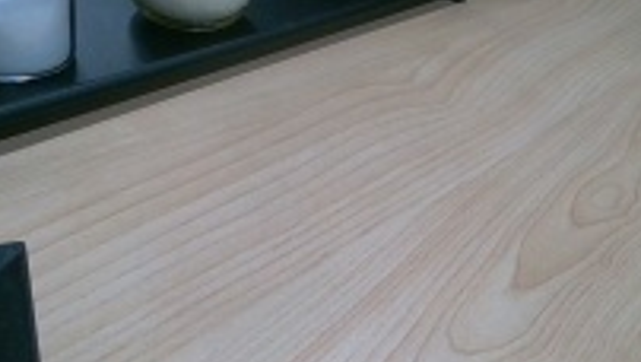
Checking: how far is point <363, 230> from my camera right now? Tell me briefly.
=> Point <363, 230> lies at roughly 27.0 cm from the camera.
Say whether point <30, 1> is located less than 61 cm from the camera that shot this. True or false?
=> True.
Point <122, 17> and point <468, 325>: which one is nearer to the camera? Tell me briefly.
=> Of point <122, 17> and point <468, 325>, the one in front from the camera's view is point <468, 325>.
Estimate how far from the lens point <26, 154> is. Tell me briefly.
=> In camera coordinates, point <26, 154> has a depth of 27.2 cm.
As seen in the photo, which lies farther from the camera: point <461, 30> or point <639, 249>? Tell me briefly.
=> Between point <461, 30> and point <639, 249>, the more distant from the lens is point <461, 30>.
